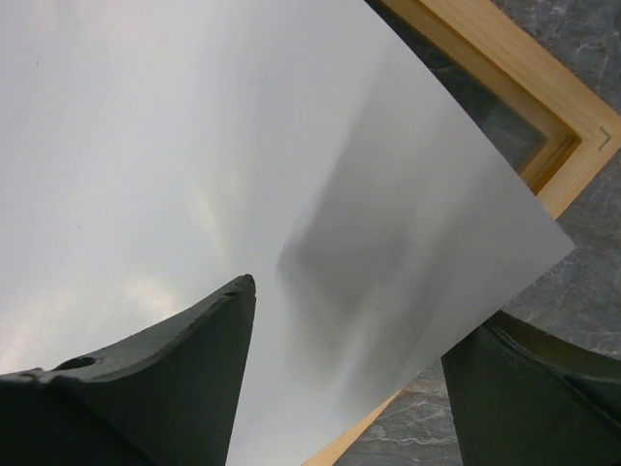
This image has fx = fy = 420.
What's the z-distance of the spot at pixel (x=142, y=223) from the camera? 199 millimeters
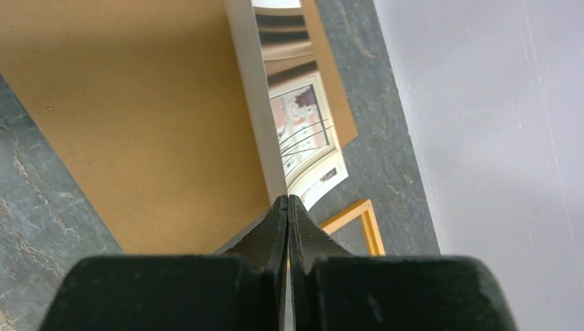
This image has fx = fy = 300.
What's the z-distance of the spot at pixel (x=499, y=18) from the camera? 508 millimeters
